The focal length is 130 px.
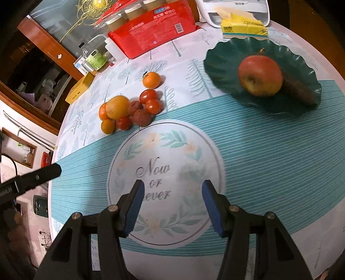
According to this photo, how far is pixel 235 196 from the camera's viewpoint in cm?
13.8

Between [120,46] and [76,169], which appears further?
[120,46]

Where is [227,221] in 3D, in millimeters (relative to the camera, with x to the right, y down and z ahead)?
(33, 44, 65)

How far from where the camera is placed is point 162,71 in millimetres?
282

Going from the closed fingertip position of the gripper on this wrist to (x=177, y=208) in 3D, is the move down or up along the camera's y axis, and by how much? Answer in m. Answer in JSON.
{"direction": "down", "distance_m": 0.042}

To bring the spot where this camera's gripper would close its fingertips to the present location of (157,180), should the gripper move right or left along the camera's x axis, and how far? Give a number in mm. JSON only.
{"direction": "left", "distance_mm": 24}

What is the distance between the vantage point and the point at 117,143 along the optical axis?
246 mm

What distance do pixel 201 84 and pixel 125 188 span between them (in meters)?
0.23

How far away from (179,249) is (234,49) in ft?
1.26

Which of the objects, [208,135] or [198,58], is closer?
[208,135]

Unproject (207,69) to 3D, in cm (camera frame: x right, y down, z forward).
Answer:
(6.0, -13.7, 19.4)

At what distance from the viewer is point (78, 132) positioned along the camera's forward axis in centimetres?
34.6

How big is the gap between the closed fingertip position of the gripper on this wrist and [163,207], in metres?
0.06

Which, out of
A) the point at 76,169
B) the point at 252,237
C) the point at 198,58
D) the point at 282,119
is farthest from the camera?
the point at 76,169

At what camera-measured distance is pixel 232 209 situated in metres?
0.07

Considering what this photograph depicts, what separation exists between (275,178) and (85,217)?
0.19m

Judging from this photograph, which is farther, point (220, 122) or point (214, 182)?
point (220, 122)

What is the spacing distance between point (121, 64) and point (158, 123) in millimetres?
394

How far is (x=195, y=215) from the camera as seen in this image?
0.486 feet

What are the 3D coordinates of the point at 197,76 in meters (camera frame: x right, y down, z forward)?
(0.048, -0.144, 0.232)

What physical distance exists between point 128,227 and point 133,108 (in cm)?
20.6

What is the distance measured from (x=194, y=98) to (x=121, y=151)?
0.534 feet

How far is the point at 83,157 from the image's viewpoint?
0.29m

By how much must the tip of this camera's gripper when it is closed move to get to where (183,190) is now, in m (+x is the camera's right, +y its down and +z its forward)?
(0.013, 0.018, 0.037)

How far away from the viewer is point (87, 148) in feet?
0.95

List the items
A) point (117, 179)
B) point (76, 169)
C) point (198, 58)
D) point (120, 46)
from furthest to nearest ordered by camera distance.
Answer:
point (120, 46) > point (76, 169) > point (198, 58) > point (117, 179)

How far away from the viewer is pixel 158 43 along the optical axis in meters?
0.35
